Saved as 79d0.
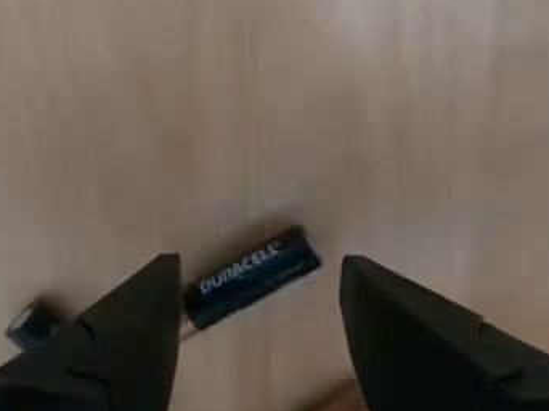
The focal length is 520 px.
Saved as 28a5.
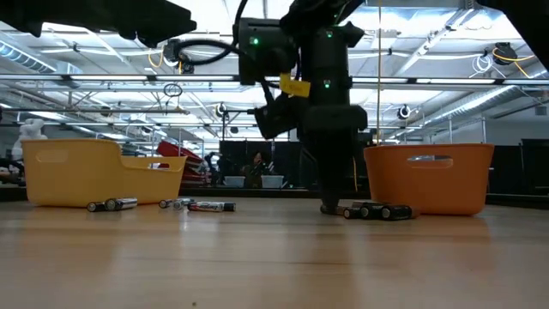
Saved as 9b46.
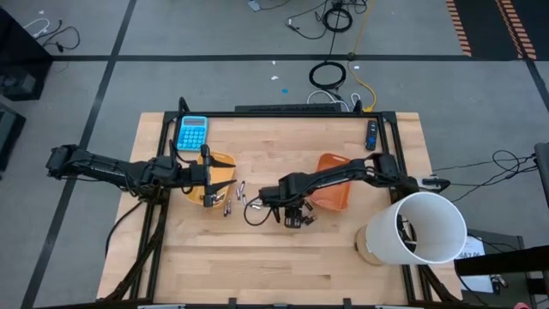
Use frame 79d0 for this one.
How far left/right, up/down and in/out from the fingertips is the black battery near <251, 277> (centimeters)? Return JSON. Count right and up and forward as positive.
{"right_cm": -0.3, "up_cm": -0.2, "forward_cm": 0.0}
